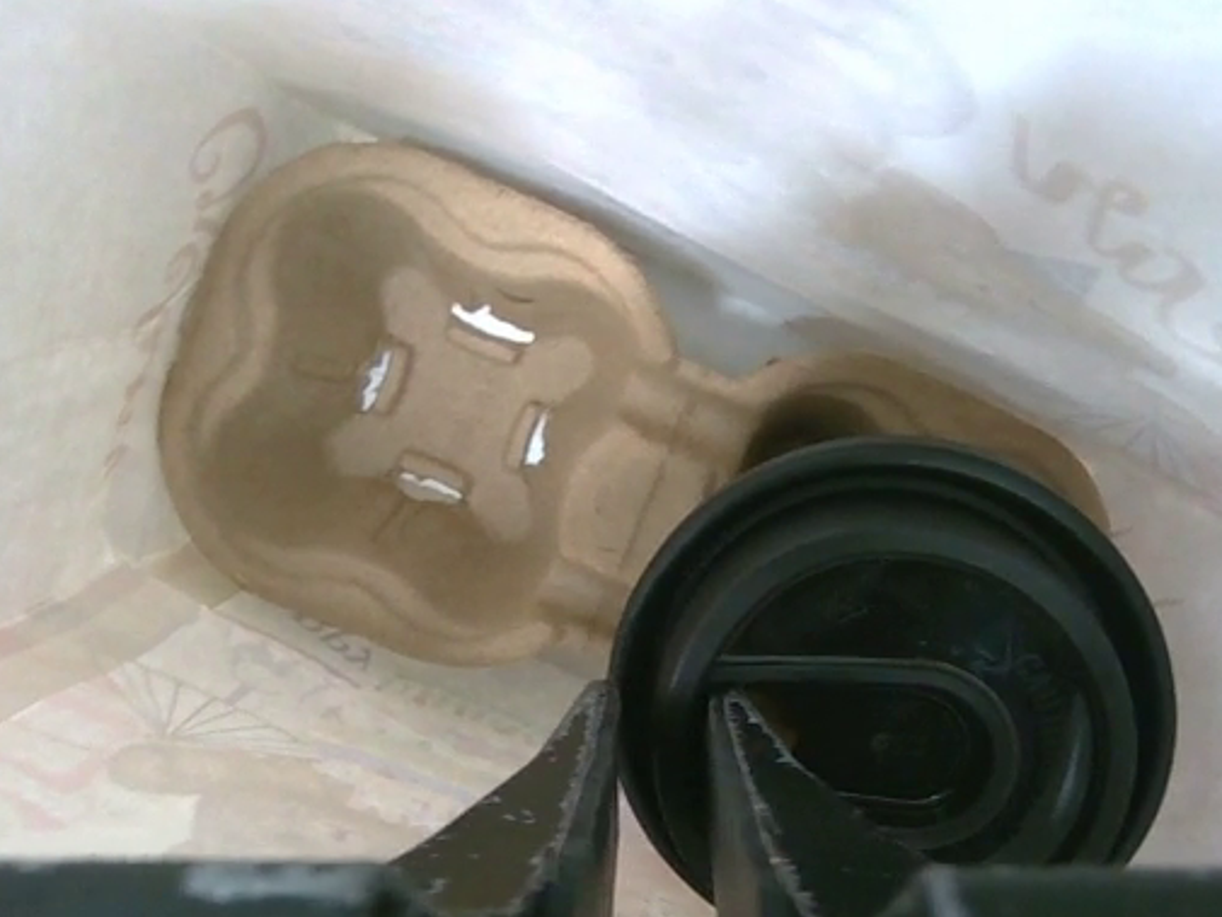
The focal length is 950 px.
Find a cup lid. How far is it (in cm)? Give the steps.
Position in the image: (932, 647)
Endpoints: (619, 685), (1161, 634)
Size in the image = √((1161 − 619)² + (685 − 634)²) = 544 px
True size ≈ 8.0 cm
Distance = focal length × true size ÷ size in the image = 950 × 8.0 ÷ 544 = 14.0 cm
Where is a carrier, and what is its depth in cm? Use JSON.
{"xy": [376, 405], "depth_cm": 20.1}
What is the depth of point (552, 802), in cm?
9.6
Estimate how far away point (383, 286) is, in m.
0.193
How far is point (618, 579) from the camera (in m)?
0.197
